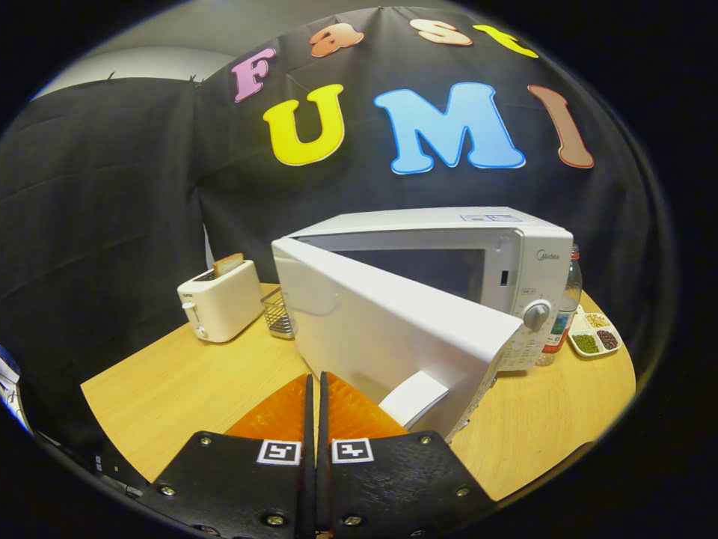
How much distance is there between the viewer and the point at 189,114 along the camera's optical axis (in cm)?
73.8

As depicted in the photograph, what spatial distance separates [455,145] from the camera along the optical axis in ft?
1.69

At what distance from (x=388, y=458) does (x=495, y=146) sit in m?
0.68

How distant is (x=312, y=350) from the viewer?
11.89 inches

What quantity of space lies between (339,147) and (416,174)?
24.6 centimetres

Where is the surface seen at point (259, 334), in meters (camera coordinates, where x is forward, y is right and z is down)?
(0.520, -0.228, 0.174)

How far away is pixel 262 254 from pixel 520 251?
2.762 ft

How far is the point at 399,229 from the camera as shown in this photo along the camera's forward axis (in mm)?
289

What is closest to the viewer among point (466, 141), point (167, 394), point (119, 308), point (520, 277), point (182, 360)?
point (520, 277)

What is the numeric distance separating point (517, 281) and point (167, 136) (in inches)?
51.13

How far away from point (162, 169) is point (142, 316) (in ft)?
2.34

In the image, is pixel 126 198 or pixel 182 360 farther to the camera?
pixel 126 198

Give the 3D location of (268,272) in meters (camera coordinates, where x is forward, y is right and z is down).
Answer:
(0.894, -0.347, 0.013)

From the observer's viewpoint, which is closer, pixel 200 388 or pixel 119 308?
pixel 200 388

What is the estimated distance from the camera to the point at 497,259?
0.872ft

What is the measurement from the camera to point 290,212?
0.77 metres

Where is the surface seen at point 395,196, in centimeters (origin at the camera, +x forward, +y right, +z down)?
(63.7, 10.4, -22.6)

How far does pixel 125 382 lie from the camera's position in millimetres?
297

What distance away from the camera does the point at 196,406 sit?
0.28 m

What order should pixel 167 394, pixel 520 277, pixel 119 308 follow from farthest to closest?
1. pixel 119 308
2. pixel 167 394
3. pixel 520 277

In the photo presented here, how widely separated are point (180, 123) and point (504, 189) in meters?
1.31

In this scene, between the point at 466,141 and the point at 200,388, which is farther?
the point at 466,141

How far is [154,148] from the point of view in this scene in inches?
24.98
